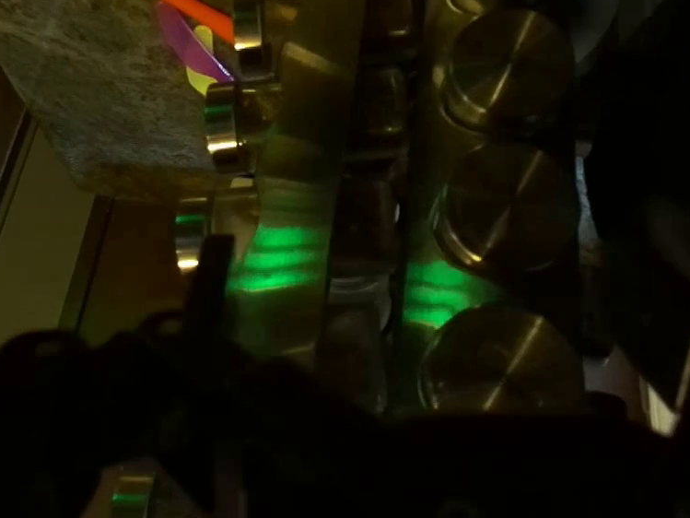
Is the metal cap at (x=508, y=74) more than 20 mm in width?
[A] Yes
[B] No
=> A
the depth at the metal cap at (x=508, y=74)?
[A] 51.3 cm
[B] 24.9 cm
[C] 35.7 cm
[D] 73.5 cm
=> B
